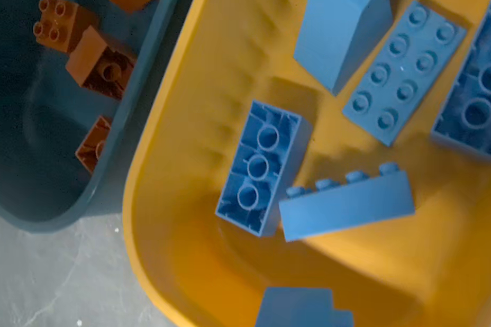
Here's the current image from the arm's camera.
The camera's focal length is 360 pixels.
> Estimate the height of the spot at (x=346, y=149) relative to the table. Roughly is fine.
approximately 0 mm
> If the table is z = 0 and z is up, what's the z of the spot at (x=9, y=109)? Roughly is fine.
approximately 22 mm
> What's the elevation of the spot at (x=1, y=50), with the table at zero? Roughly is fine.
approximately 35 mm
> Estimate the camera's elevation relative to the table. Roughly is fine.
approximately 202 mm
